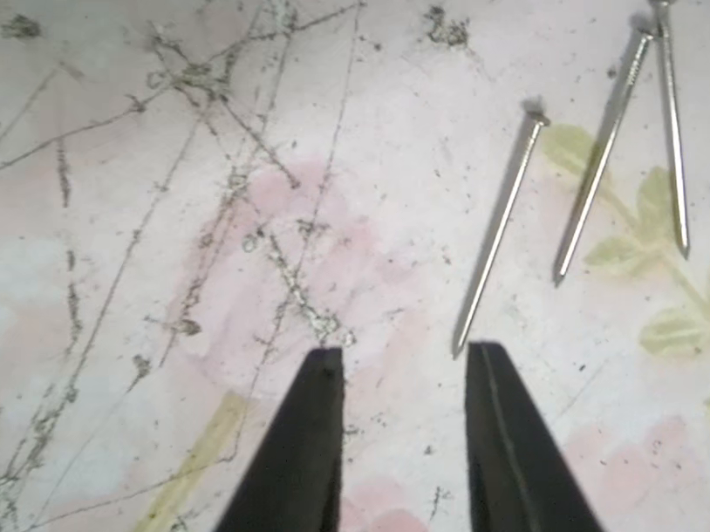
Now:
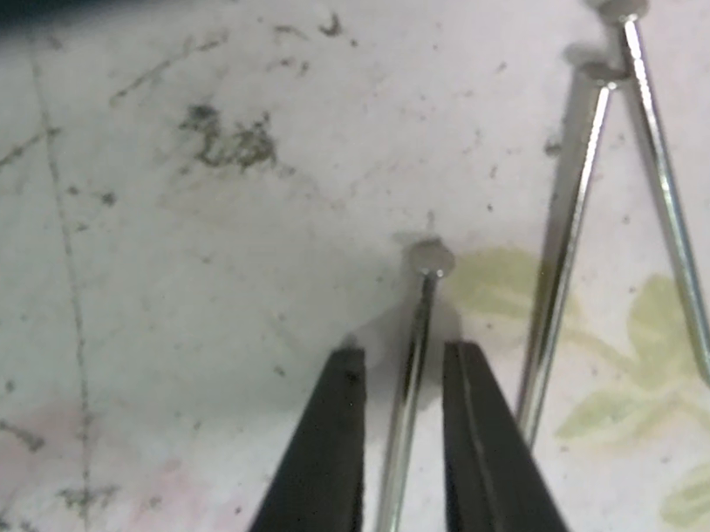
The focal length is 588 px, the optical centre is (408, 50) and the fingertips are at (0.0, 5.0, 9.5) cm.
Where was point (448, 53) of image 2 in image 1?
[567, 7]
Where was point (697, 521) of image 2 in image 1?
[661, 352]
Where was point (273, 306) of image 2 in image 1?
[443, 130]
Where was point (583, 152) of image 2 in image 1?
[628, 78]
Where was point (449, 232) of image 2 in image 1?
[548, 109]
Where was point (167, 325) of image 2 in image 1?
[385, 128]
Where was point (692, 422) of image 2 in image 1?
[667, 275]
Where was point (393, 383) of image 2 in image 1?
[499, 199]
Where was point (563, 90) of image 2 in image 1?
[624, 41]
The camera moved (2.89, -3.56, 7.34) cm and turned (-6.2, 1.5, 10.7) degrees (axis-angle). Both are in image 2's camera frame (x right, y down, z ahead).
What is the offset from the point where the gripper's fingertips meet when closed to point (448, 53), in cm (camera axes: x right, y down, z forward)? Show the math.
Same point in image 1: (567, 7)
Lens distortion: small
Corrected for the turn = (567, 7) rotated by (6.2, -1.5, -10.7) degrees = (536, -85)
Shift in y = -85 − 53 = -138 px
Pixels from centre = -85 − 50 = -135 px
Depth = (focal length × move down − pixels from centre × move ahead) / shift = (588 × (-3.56) − (-135) × 7.34) / (-138) = (-2093.28 − (-990.9)) / (-138) = -1102.38 / (-138) = 8.0 cm
Right of the camera = (x − centre x) × depth / focal length = (448 − 408) × 8.0 / 588 = 0.5 cm
Down from the camera = (y − centre y) × depth / focal length = (53 − 50) × 8.0 / 588 = 0.0 cm
Offset = (right, down, depth) − fingertips = (0.5, 0.0, 8.0) − (0.0, 5.0, 9.5) = (0.5, -5.0, -1.5) cm
Is that point where the fingertips would close? no
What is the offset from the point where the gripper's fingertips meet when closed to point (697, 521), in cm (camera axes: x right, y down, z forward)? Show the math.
Same point in image 1: (661, 352)
Lens distortion: small
Corrected for the turn = (661, 352) rotated by (6.2, -1.5, -10.7) degrees = (676, 226)
Shift in y = 226 − 521 = -295 px
Pixels from centre = 226 − 50 = 176 px
Depth = (focal length × move down − pixels from centre × move ahead) / shift = (588 × (-3.56) − 176 × 7.34) / (-295) = (-2093.28 − 1291.84) / (-295) = -3385.12 / (-295) = 11.5 cm
Right of the camera ≈ 5.7 cm
Down from the camera ≈ 8.7 cm
Offset = (right, down, depth) − fingertips = (5.7, 8.7, 11.5) − (0.0, 5.0, 9.5) = (5.7, 3.7, 2.0) cm
Is that point where the fingertips would close? no
